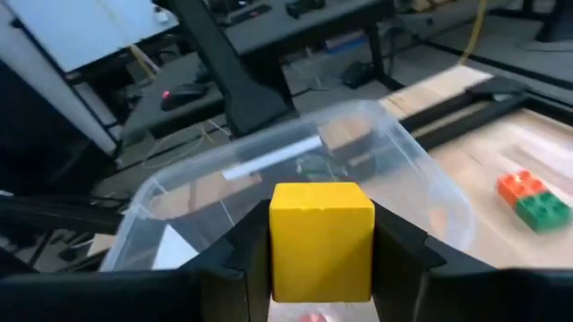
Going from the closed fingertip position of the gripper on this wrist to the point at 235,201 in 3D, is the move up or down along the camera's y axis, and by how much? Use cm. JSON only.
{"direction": "down", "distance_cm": 2.8}

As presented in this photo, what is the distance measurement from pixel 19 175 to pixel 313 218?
1770 millimetres

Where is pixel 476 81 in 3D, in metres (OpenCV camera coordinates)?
(0.318, -0.136, 0.495)

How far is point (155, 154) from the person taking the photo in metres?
2.69

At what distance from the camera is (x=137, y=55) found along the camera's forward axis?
2.26 metres

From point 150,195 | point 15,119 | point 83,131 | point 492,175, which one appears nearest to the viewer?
point 150,195

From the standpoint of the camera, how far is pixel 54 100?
8.058 feet

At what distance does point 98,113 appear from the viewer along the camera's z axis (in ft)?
9.32

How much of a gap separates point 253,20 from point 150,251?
30.11 inches

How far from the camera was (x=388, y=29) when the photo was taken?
9.938ft

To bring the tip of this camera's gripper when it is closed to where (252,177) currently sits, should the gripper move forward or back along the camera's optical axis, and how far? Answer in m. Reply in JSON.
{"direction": "forward", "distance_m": 0.205}

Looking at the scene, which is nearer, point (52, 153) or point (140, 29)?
point (52, 153)

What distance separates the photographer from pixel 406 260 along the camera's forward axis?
6.7 centimetres

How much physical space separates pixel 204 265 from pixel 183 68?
1051 mm

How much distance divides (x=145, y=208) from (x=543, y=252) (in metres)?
0.37

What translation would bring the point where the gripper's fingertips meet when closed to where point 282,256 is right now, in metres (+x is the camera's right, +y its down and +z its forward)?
(-0.013, 0.009, -0.025)

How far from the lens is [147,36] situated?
245.8 cm

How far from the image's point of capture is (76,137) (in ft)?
8.34

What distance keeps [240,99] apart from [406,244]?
0.30m

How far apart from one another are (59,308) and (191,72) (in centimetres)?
95.8

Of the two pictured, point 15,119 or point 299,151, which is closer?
point 299,151

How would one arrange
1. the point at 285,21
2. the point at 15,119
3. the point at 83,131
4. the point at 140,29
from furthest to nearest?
the point at 83,131 > the point at 140,29 > the point at 15,119 > the point at 285,21

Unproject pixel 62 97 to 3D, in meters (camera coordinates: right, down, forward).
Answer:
(-2.016, -0.554, 2.523)

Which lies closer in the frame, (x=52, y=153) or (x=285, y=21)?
(x=285, y=21)

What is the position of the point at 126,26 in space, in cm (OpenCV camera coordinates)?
(-136.5, -111.3, 237.8)

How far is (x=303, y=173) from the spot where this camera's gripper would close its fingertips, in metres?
0.21

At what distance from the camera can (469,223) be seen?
5.97 inches
